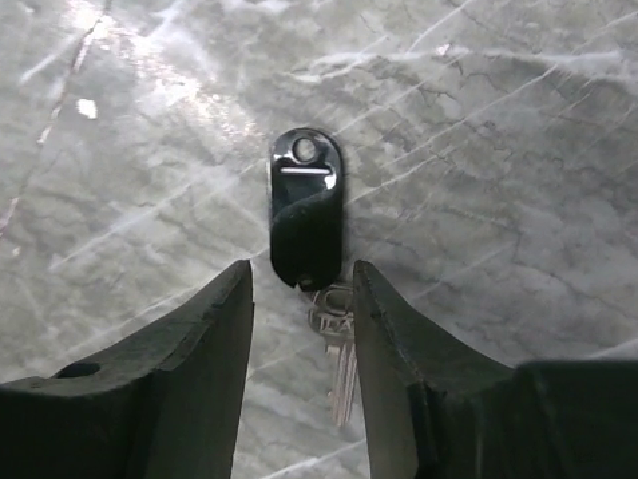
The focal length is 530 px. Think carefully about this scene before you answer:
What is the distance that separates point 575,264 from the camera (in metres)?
0.145

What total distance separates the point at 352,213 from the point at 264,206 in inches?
1.05

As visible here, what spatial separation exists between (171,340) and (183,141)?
8.1 cm

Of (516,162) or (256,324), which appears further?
(256,324)

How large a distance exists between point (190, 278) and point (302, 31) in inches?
3.35

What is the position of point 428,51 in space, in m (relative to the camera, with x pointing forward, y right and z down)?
(0.132, 0.028, -0.048)

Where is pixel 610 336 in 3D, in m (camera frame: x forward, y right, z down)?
(0.151, 0.083, 0.028)

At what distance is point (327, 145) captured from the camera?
0.475 feet

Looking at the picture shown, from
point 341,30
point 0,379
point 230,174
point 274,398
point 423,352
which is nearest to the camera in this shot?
point 423,352

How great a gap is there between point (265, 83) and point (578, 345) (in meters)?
0.117

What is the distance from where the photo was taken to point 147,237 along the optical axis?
169 millimetres

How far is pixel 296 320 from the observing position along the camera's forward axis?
170mm

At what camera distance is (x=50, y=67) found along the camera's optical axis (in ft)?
0.505

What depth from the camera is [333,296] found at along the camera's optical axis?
0.535ft

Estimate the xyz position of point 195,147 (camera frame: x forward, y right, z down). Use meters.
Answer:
(0.154, -0.036, -0.027)

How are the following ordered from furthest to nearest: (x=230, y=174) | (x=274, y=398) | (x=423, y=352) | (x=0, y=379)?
(x=0, y=379)
(x=274, y=398)
(x=230, y=174)
(x=423, y=352)

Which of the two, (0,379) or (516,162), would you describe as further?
(0,379)

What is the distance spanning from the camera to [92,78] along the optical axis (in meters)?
0.153

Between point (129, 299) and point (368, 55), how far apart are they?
11.2 centimetres

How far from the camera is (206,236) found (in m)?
0.165

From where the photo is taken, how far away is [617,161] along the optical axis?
133 mm

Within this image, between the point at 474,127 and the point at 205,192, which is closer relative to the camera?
the point at 474,127

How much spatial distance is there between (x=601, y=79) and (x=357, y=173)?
0.216ft
